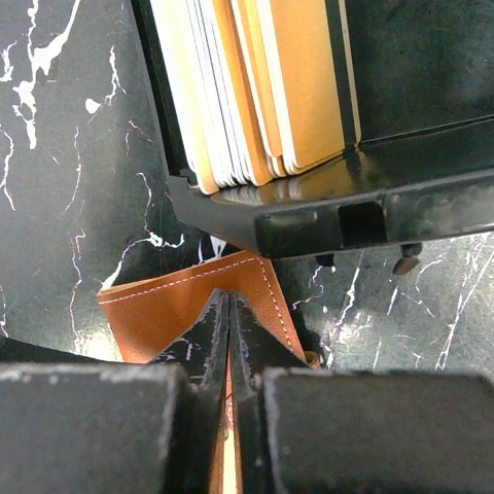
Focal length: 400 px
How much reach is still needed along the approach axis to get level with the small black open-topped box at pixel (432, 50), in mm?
About 40 mm.
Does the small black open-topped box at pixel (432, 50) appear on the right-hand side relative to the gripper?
Yes.
